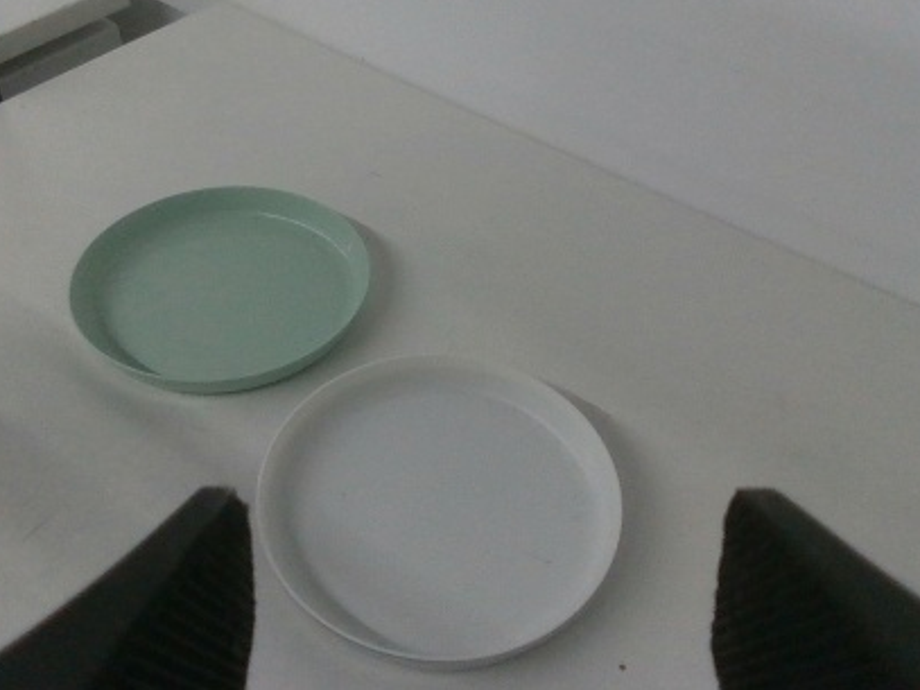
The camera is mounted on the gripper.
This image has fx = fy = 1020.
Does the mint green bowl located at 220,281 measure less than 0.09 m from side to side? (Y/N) N
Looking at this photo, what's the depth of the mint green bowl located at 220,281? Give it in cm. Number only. 66.4
